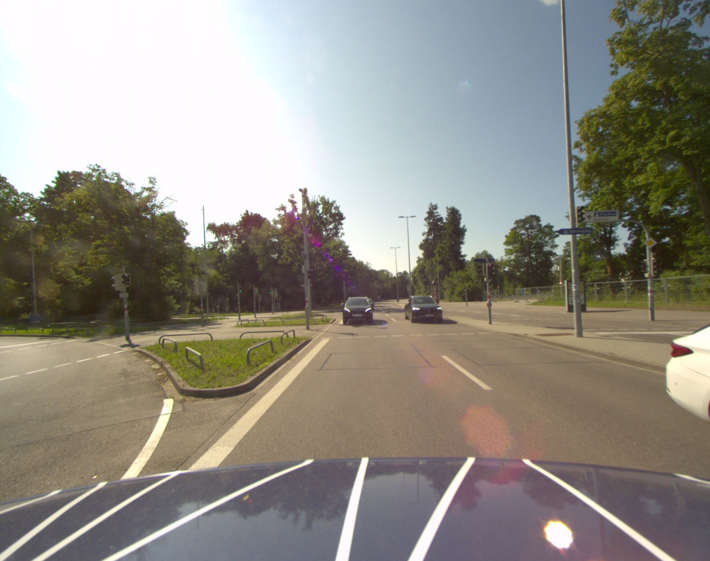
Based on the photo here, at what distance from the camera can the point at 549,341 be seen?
969cm

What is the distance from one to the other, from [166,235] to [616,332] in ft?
123

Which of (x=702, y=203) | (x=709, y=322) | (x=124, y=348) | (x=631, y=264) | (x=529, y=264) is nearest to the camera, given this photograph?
(x=709, y=322)

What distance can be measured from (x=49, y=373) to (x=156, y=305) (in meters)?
24.5

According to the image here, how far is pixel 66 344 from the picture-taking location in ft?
51.0

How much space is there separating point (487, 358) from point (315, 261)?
3900 cm

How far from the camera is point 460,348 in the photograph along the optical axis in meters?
9.71

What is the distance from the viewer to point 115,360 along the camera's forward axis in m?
10.1

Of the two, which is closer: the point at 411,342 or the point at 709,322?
the point at 709,322

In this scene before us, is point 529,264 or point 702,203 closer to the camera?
point 702,203

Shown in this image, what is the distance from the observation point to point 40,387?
7.06 m

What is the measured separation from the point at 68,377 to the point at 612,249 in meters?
40.6

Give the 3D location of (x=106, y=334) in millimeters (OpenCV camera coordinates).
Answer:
(-14400, 3193, 18617)

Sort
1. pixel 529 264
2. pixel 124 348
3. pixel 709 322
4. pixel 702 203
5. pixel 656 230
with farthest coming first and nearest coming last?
pixel 529 264, pixel 656 230, pixel 702 203, pixel 124 348, pixel 709 322

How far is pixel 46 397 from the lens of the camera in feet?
20.5

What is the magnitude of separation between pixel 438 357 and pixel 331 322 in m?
12.5

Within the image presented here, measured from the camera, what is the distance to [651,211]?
79.3 ft

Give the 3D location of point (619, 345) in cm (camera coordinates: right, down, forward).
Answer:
(342, 84, 389)

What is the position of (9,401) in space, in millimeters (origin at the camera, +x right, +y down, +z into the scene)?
(-6594, 2323, 6102)

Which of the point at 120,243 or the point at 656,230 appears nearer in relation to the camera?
the point at 656,230

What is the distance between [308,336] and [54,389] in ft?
27.7

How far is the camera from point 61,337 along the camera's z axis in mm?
17838

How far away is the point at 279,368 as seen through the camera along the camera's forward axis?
24.5 ft
